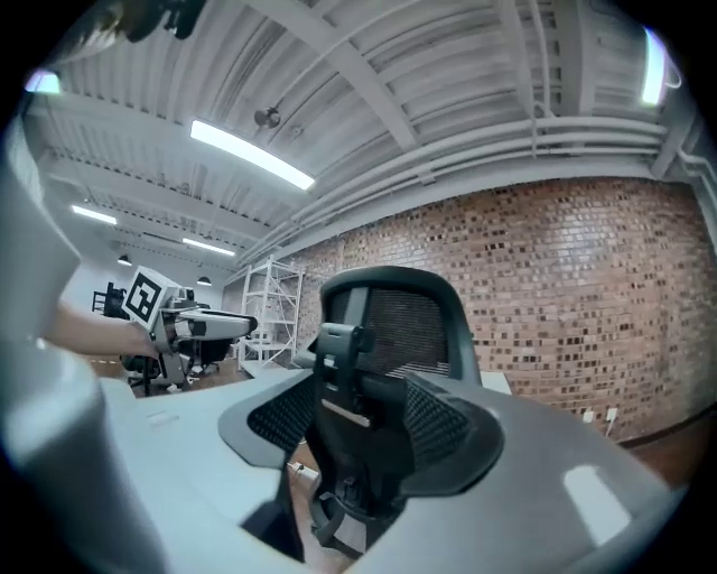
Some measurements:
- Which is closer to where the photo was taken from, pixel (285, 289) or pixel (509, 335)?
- Pixel (509, 335).
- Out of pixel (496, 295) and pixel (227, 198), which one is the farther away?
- Pixel (227, 198).
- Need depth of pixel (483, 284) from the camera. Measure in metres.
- 1.21 metres.
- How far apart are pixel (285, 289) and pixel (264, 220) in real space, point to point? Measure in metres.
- 1.48 metres.
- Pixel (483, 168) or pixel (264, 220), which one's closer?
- Pixel (483, 168).
